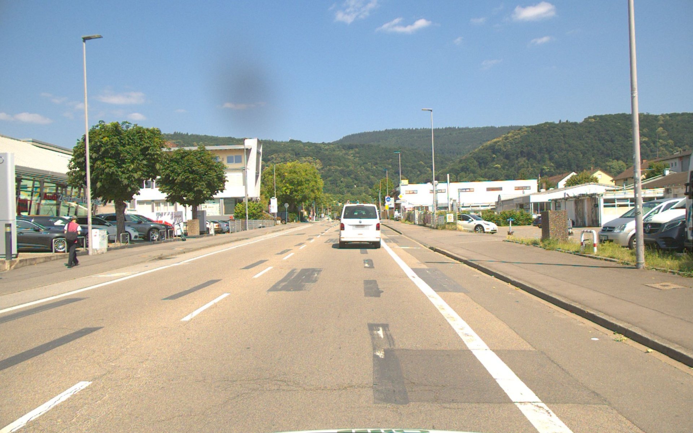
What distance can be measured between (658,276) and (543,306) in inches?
129

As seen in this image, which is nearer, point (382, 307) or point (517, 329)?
point (517, 329)

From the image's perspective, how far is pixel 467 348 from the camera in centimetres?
676

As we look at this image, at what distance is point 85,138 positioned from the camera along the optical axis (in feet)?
99.0

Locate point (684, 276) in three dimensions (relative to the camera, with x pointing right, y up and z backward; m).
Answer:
(6.32, -1.16, -11.06)

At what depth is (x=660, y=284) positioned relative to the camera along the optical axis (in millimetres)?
10450

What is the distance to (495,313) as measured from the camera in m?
9.23

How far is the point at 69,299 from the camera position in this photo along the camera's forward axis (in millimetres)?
12387

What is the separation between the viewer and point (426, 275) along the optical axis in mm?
14858

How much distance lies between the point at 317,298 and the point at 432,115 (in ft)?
124

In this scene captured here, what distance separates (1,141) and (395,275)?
38.5m

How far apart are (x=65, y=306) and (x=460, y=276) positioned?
8.95 meters

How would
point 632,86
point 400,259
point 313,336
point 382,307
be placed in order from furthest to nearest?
point 400,259, point 632,86, point 382,307, point 313,336

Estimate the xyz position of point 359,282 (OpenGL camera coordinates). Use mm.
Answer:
(169, -1534, -13453)

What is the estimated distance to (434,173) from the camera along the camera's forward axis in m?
46.6

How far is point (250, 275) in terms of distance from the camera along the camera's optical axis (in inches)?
611

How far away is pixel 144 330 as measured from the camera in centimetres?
807

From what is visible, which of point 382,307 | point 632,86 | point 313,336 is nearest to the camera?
point 313,336

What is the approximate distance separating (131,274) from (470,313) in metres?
12.7

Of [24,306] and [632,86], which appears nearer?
[24,306]

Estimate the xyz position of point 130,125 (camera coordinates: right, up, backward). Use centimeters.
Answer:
(-1194, 452, -3137)

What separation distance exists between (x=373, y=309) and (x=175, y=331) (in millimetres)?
3110

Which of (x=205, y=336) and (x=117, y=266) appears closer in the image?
(x=205, y=336)
